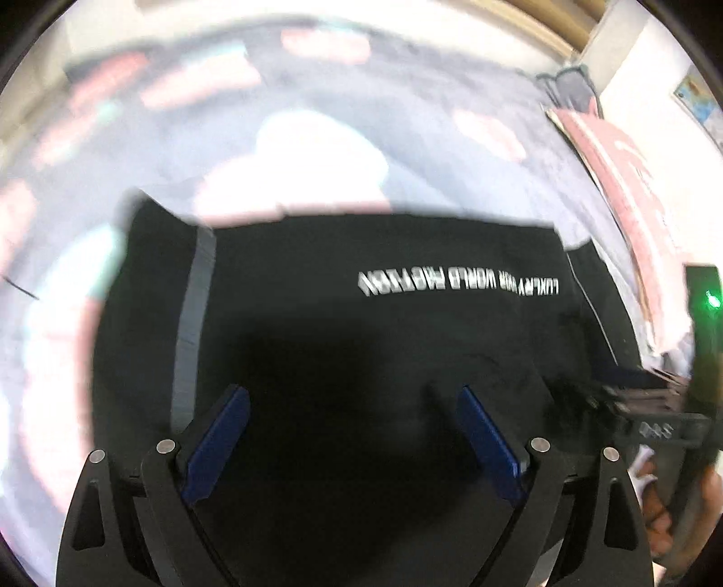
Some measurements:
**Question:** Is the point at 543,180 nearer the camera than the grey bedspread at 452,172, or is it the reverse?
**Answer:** grey bedspread at 452,172

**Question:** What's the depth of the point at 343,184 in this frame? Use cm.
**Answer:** 29.9

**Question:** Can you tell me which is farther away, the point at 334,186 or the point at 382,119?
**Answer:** point at 382,119

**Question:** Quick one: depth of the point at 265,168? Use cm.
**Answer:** 29.0

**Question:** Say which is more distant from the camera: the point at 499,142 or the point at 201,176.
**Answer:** point at 499,142

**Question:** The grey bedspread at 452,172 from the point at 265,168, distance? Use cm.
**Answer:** 25.5

